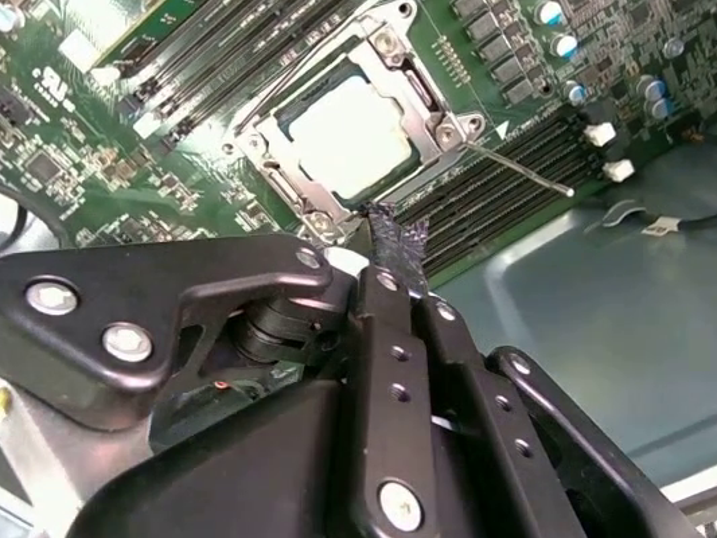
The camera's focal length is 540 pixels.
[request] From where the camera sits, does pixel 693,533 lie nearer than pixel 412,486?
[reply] nope
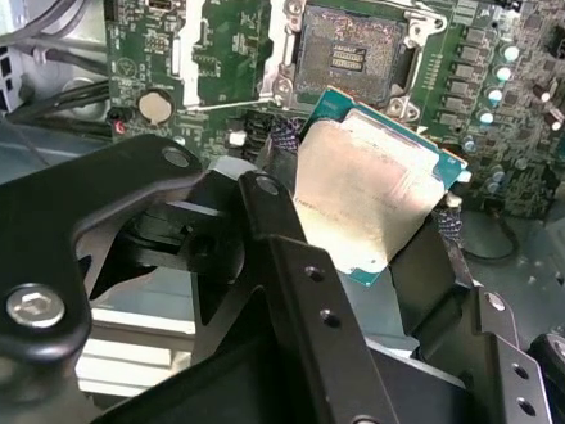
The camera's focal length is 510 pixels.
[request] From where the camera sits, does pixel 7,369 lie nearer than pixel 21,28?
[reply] yep
